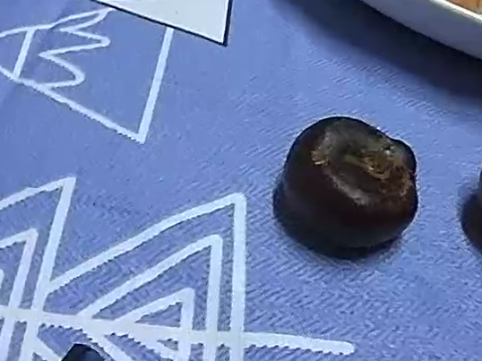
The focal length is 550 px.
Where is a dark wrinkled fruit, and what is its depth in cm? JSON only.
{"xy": [349, 182], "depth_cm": 14.9}
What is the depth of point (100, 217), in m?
0.150
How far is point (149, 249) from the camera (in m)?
0.146
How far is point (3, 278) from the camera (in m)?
0.130
